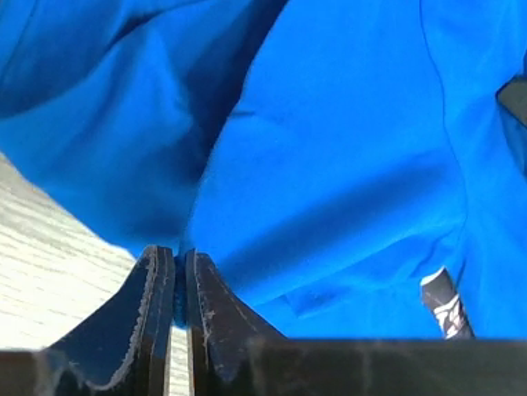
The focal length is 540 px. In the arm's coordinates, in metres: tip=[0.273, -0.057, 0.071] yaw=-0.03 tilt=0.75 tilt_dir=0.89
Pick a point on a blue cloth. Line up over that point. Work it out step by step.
Blue cloth: at (247, 90)
Going straight down, the gripper lands at: (122, 221)
Error right in the picture ≈ 0.052 m
Error up in the picture ≈ 0.040 m
Picture right, in the arm's axes = (cos(yaw), sin(yaw)) = (cos(-0.03), sin(-0.03)) = (1.000, -0.030)
Picture up, in the arm's axes = (-sin(yaw), cos(yaw)) = (0.030, 1.000)
Move = error right · picture right + error up · picture up = 0.052 · (1.000, -0.030) + 0.040 · (0.030, 1.000) = (0.053, 0.038) m
Target = tip + move = (0.273, -0.057) + (0.053, 0.038) = (0.326, -0.019) m
Distance to move = √(0.053² + 0.038²) = 0.065 m
Lined up to begin with (within 0.02 m)? 0.065 ≥ 0.02, so no
